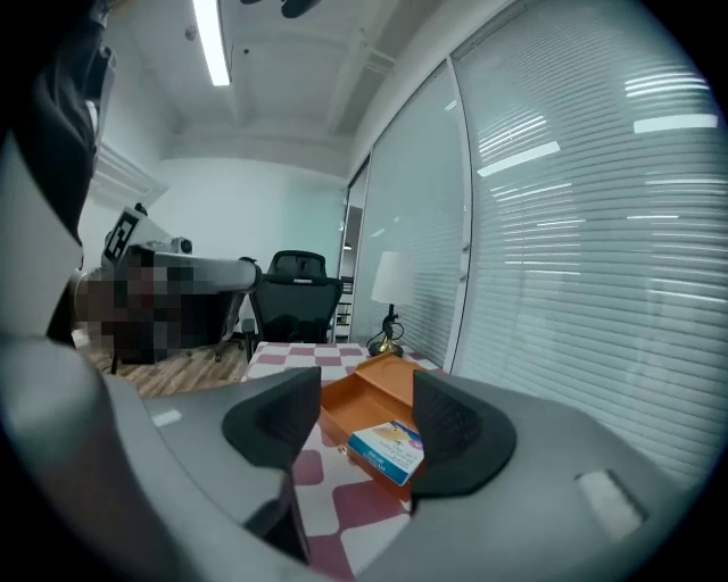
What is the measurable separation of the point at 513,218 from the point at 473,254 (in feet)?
0.525

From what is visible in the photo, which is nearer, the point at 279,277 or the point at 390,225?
the point at 279,277

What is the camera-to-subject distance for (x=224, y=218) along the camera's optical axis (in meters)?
1.850

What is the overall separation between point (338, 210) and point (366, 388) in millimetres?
2367

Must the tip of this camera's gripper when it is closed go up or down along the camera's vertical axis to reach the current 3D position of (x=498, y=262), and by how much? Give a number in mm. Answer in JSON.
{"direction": "up", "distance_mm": 119}

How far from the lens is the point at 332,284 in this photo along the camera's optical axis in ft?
3.204

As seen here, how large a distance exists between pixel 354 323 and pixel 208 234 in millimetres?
2308

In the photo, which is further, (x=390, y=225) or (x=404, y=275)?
(x=390, y=225)

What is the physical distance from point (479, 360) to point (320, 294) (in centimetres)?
82.8

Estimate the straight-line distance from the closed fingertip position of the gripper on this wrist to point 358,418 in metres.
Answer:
0.293

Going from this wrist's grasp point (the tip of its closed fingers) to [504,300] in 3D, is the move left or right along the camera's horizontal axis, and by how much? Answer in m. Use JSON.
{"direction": "right", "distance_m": 0.382}

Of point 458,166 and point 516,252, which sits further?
point 458,166

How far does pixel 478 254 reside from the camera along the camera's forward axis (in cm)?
46.9

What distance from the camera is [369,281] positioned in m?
1.285

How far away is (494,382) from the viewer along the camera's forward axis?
0.373m

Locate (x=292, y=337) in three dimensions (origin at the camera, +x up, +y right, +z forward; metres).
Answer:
(-0.330, -0.461, 1.024)

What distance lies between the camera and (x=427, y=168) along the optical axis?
710 millimetres

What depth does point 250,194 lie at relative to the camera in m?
1.919

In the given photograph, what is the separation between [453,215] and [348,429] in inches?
28.19

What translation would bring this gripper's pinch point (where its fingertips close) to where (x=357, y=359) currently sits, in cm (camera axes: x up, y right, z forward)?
(-21.0, -1.8, 46.9)

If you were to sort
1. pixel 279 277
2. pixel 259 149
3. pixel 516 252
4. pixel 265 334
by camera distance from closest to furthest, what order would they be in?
pixel 516 252, pixel 279 277, pixel 265 334, pixel 259 149

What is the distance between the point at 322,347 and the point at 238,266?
1.895 feet

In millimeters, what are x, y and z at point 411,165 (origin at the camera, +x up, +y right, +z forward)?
(687, 264, 840)

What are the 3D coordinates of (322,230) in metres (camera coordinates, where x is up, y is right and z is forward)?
(0.769, -0.586, 2.264)

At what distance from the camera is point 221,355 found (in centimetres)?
162.0

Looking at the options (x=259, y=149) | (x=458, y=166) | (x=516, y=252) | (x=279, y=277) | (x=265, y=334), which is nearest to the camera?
(x=516, y=252)

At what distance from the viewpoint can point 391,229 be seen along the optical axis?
100.9 cm
